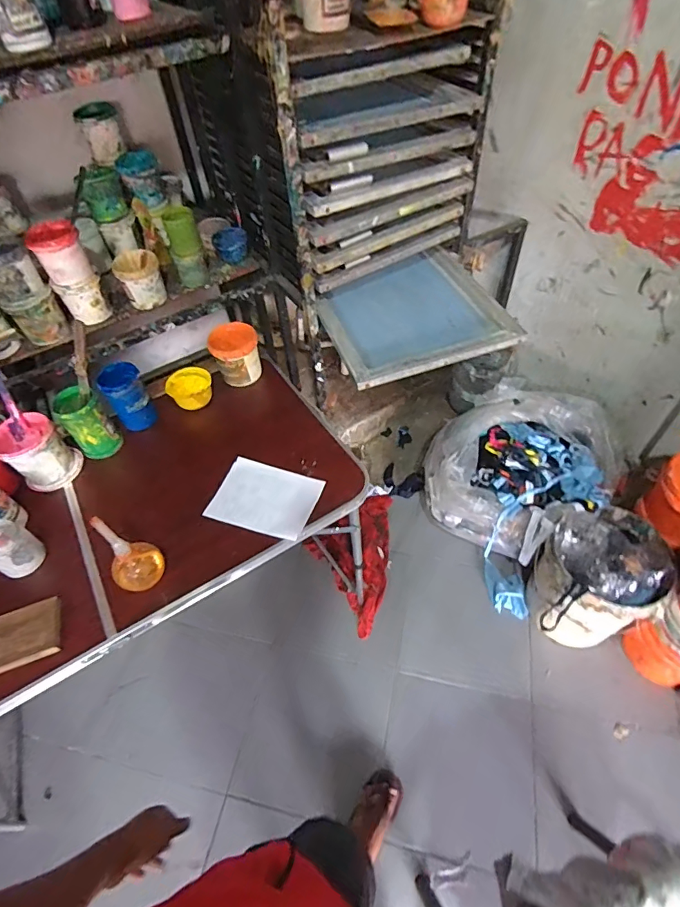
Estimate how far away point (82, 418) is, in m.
1.05
